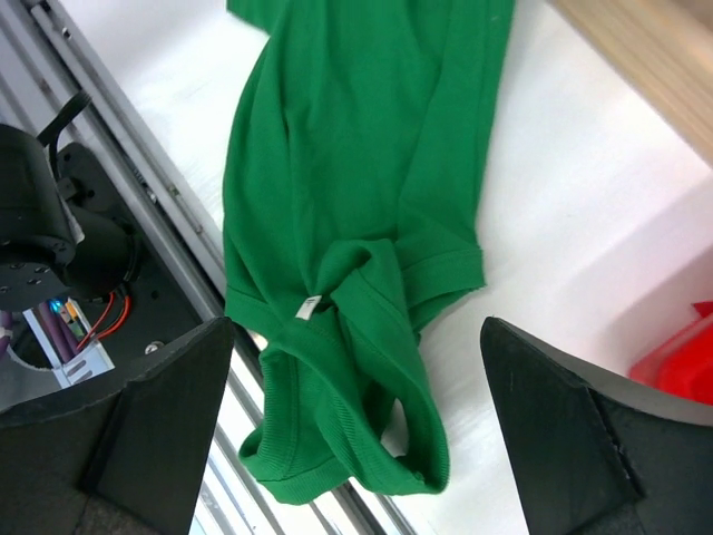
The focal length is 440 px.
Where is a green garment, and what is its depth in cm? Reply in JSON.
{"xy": [358, 151], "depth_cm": 31.2}
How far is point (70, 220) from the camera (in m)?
0.23
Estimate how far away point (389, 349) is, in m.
0.24
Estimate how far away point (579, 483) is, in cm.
8.5
